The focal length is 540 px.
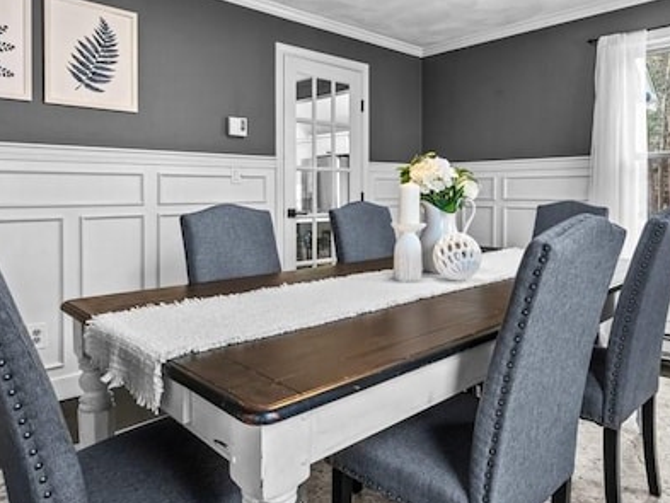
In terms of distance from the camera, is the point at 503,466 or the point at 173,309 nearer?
the point at 503,466

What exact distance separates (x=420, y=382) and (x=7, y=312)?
81cm

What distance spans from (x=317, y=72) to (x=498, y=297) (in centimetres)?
285

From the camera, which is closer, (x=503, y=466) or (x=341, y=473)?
(x=503, y=466)

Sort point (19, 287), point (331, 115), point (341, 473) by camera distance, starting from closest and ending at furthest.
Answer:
point (341, 473) < point (19, 287) < point (331, 115)

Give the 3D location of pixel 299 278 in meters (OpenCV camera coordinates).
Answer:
(-0.13, 0.10, 2.08)

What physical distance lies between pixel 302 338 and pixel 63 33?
96.7 inches

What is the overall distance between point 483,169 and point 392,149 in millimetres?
824

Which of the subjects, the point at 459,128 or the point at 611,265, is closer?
the point at 611,265

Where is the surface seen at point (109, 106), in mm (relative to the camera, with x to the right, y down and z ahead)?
(-1269, -830, 3054)

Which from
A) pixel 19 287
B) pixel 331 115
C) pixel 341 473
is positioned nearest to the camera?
pixel 341 473

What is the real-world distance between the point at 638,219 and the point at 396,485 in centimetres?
295

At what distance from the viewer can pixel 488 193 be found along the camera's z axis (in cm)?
441

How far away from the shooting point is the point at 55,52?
2.82 m

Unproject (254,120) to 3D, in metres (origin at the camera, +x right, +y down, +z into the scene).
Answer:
(-0.55, -0.92, 3.71)

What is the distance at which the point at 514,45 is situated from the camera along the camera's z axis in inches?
163

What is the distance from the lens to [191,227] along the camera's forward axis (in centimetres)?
219

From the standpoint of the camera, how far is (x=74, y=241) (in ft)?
9.70

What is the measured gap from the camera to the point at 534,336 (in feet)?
3.51

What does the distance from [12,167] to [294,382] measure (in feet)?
7.81

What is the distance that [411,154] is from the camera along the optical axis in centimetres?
493

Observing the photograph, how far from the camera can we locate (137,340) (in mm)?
1291

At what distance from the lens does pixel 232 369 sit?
111 centimetres
